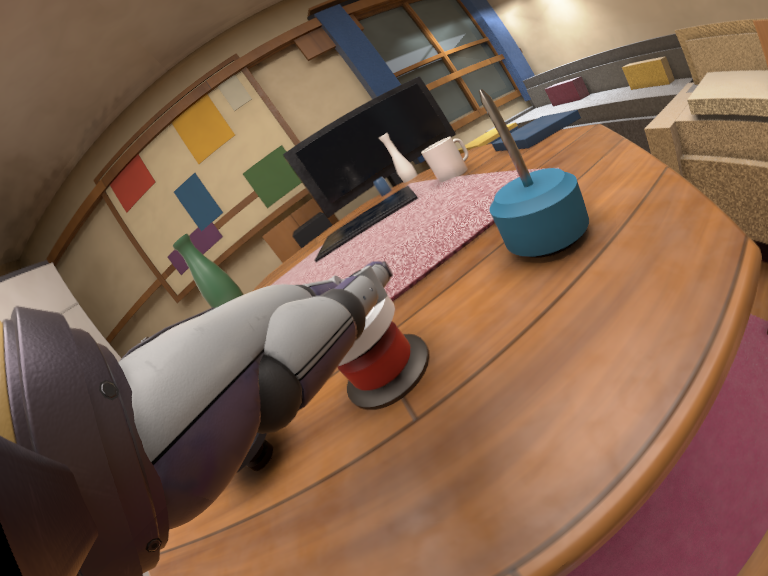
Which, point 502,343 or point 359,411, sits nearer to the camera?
point 502,343

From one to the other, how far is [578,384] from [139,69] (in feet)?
9.674

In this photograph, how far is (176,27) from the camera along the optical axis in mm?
1224

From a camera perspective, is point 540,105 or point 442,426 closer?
point 442,426

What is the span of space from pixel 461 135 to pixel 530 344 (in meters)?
2.839

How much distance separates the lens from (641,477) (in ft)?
0.300

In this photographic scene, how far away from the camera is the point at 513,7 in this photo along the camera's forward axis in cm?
191.1

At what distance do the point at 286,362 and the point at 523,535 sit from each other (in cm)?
15.1

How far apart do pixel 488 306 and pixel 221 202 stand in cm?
233.0

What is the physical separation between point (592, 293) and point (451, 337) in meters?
0.139

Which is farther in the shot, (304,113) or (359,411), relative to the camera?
(304,113)

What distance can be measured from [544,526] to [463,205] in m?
0.532

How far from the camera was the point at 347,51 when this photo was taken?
1.903m

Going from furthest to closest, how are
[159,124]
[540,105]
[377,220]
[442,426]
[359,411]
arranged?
[540,105]
[159,124]
[377,220]
[359,411]
[442,426]

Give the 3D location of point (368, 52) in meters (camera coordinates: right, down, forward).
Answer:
(-0.128, -1.947, 1.947)

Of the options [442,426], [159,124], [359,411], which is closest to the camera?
[442,426]

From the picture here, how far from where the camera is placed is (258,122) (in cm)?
194.9

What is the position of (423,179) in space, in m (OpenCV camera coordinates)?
(0.149, -0.409, 1.075)

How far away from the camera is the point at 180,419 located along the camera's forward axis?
0.146ft

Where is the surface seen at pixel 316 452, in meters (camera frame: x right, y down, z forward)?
(-0.064, 0.156, 0.251)

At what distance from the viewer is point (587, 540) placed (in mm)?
86

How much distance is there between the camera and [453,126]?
244.1 centimetres

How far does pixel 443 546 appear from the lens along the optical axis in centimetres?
12.6
